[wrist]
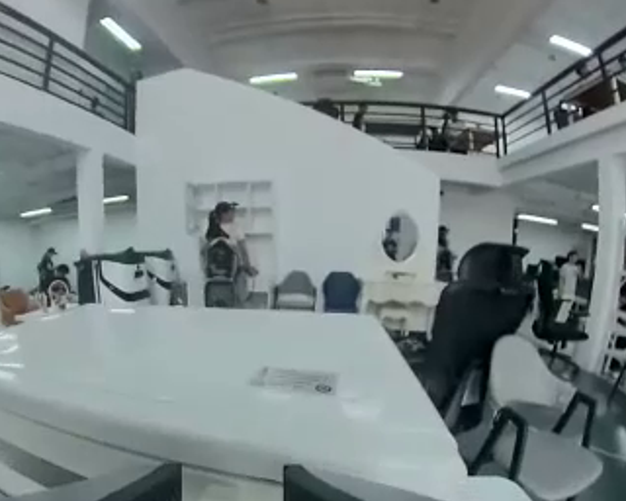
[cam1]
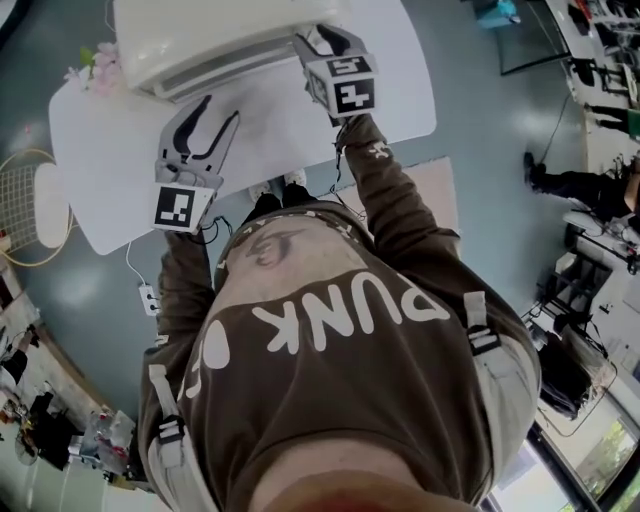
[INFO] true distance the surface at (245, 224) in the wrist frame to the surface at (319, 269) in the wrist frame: 102 centimetres.
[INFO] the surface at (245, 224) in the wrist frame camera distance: 341 centimetres.
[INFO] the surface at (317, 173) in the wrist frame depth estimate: 353 centimetres.
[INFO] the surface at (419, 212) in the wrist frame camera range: 366 centimetres.
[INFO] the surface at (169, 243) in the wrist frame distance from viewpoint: 329 centimetres.
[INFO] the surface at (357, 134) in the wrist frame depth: 359 centimetres.
